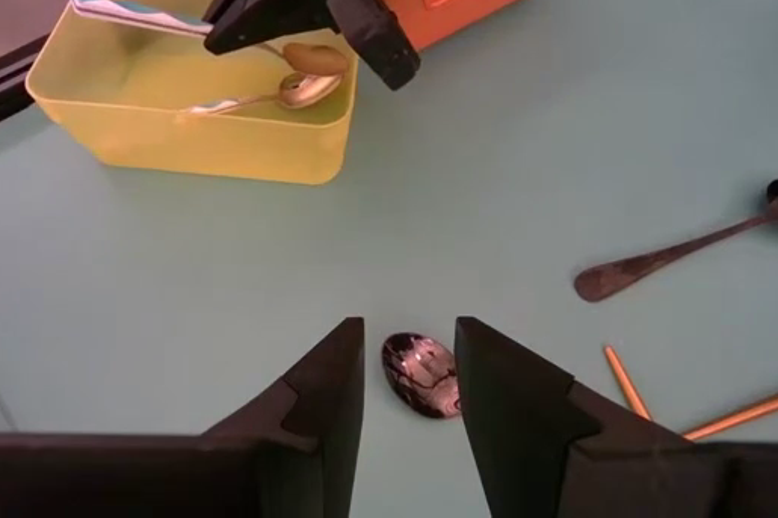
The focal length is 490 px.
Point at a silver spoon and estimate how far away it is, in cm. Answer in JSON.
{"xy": [422, 375], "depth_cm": 25.4}
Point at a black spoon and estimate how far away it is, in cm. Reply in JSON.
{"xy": [700, 246], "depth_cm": 31.4}
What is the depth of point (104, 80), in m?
0.347
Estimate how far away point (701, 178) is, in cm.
34.1
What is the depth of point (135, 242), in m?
0.302
